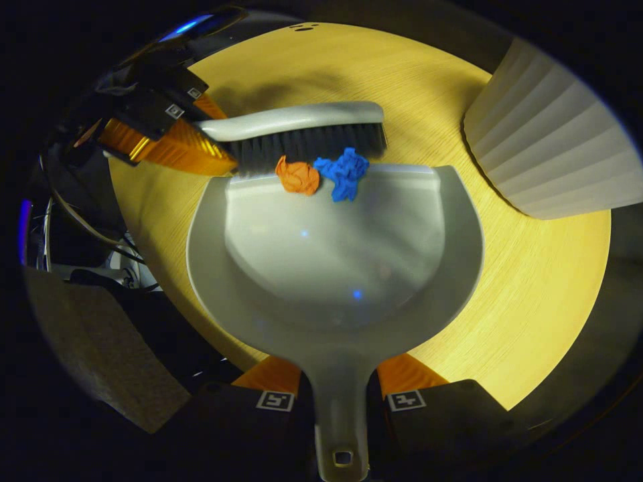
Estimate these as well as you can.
I'd like to know the distance between the orange paper ball at pixel <298, 175> and the spot at <481, 293>. A rough figure will do.
0.22 meters

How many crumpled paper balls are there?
Two paper balls

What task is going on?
Crumpled paper is being swept into a dustpan with a brush.

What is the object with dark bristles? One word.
Brush

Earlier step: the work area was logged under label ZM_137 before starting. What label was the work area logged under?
ZM_137

How far is the blue paper ball at pixel <343, 173> to the dustpan at pixel <337, 268>? A rough figure will do.
0.08 meters

For this image, determine the depth of the orange paper ball at pixel <298, 175>. A rough figure will do.
0.15 meters

